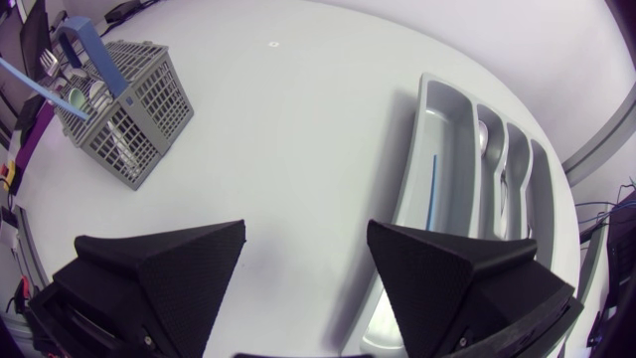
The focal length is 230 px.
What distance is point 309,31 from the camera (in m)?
0.407

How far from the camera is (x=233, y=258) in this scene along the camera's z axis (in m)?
0.088

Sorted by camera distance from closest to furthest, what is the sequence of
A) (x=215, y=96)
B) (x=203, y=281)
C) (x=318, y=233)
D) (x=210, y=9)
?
(x=203, y=281) < (x=318, y=233) < (x=215, y=96) < (x=210, y=9)

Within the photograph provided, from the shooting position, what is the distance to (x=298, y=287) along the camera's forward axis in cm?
19.7

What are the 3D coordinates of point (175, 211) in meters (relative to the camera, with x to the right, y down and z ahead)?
(-0.155, 0.051, 0.226)

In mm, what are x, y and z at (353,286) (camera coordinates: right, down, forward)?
(44, 117, 198)

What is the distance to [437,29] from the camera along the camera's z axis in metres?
0.432

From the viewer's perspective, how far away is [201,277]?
0.207 feet

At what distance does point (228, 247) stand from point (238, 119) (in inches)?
9.29

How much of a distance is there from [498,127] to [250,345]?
0.421 meters

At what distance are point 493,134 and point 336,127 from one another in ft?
0.813

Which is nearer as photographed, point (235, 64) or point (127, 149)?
point (127, 149)

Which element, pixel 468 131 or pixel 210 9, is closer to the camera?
pixel 468 131

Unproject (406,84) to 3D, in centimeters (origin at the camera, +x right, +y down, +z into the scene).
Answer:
(16.6, -14.2, 33.9)

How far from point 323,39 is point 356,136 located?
24.2 cm

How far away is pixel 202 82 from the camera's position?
32.8 centimetres

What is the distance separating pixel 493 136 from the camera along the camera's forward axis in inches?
10.14

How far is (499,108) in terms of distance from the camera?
337 millimetres

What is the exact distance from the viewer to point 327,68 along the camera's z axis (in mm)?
347

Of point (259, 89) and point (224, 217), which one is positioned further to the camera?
point (259, 89)

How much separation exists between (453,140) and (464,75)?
9.06 inches

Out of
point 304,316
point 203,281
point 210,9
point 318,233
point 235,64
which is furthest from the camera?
point 210,9

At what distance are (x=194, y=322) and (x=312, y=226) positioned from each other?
177 millimetres
